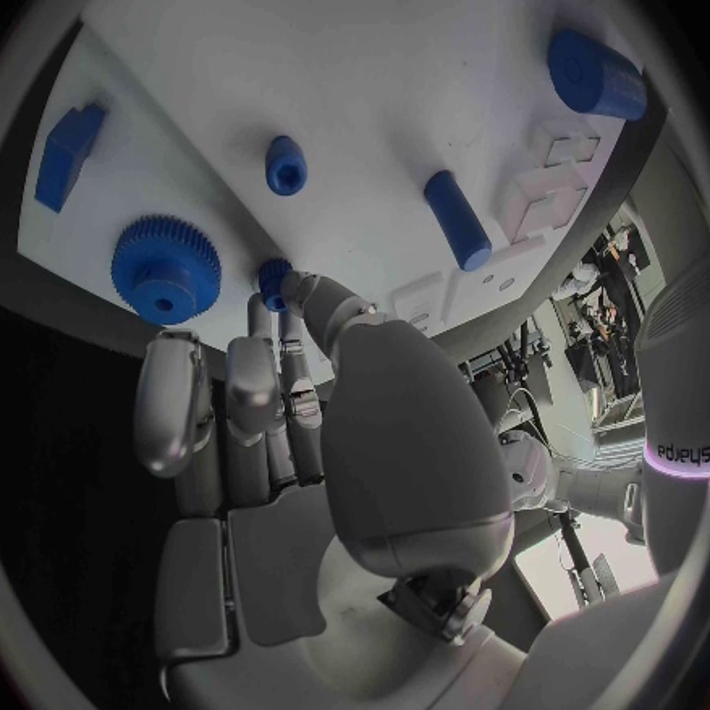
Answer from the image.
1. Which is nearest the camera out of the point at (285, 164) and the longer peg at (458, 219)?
The point at (285, 164).
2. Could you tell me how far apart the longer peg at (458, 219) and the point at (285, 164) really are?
66 millimetres.
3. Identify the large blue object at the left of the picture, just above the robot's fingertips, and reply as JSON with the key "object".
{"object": "gear"}
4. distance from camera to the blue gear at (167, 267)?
72 millimetres.
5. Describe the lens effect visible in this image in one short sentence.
The view has strong fisheye distortion, with curved edges and dark corners.
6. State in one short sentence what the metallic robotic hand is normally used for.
It is used for grasping and manipulating objects.
